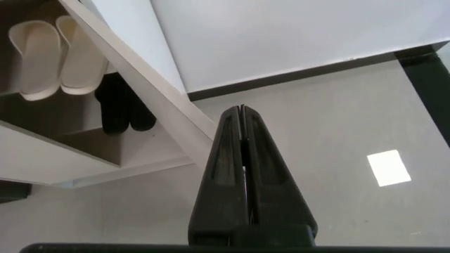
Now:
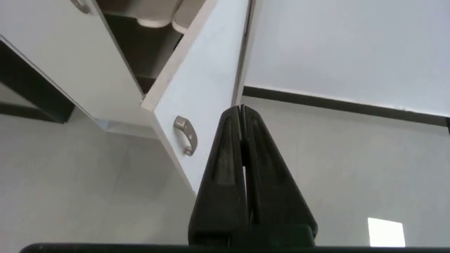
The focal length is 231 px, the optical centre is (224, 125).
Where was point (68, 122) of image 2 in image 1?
[31, 195]
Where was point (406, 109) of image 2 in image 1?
[354, 58]
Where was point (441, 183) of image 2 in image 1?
[407, 115]
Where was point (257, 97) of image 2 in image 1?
[207, 97]
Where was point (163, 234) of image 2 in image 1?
out of view
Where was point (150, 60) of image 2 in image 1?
[77, 111]
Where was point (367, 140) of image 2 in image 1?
[328, 100]
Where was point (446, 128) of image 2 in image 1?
[396, 60]
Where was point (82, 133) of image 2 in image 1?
[50, 199]
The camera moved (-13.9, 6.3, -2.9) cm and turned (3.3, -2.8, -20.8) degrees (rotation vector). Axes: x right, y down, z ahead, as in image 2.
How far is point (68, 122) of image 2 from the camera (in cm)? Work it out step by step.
In image 1: (31, 195)
Lens distortion: small
Corrected for the turn = (31, 195) rotated by (-3.3, 2.8, 20.8) degrees = (33, 137)
Parallax in x = 33 - 68 = -35 px
Pixels from centre = 33 - 224 = -191 px
Depth = (focal length × move right - pixels from centre × move ahead) / parallax = (231 × (-13.9) - (-191) × (-2.9)) / (-35) = (-3210.9 - 553.9) / (-35) = -3764.8 / (-35) = 107.6 cm
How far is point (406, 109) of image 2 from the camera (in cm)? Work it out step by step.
In image 1: (354, 58)
Lens distortion: small
Corrected for the turn = (354, 58) rotated by (-3.3, 2.8, 20.8) degrees = (381, 123)
Parallax in x = 381 - 406 = -25 px
Pixels from centre = 381 - 224 = 157 px
Depth = (focal length × move right - pixels from centre × move ahead) / parallax = (231 × (-13.9) - 157 × (-2.9)) / (-25) = (-3210.9 - (-455.3)) / (-25) = -2755.6 / (-25) = 110.2 cm
